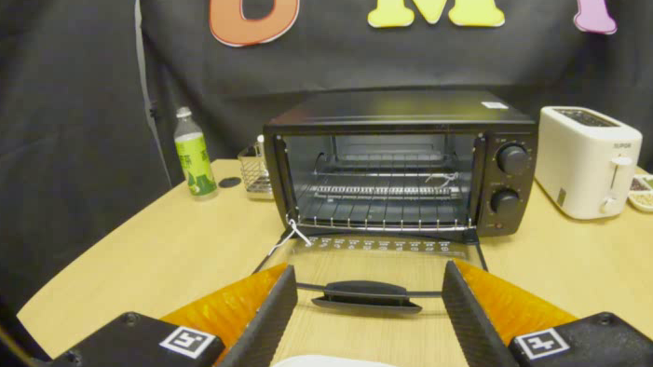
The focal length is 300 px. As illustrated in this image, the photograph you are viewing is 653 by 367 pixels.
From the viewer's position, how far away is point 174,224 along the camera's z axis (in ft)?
1.729

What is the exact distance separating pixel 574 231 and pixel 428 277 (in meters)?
0.239

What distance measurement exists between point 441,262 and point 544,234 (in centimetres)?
16.6

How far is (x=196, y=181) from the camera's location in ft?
1.885

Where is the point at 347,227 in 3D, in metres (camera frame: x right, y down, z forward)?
(0.028, 0.069, 0.408)

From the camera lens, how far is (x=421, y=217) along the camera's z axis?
0.390 meters

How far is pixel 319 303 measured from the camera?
305mm

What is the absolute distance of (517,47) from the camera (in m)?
0.560

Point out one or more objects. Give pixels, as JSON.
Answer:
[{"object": "table", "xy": [637, 276]}, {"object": "toaster oven", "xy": [404, 163]}]

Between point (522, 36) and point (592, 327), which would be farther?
point (522, 36)

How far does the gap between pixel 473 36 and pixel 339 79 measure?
0.352 meters

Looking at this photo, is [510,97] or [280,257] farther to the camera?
[510,97]

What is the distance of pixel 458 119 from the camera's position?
302 mm

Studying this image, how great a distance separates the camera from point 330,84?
705 mm

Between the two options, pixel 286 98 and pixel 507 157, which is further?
pixel 286 98

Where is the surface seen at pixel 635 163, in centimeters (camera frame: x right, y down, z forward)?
(43.9, -2.0, 26.7)

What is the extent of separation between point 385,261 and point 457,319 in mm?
266

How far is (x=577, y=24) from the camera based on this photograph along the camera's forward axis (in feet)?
1.564
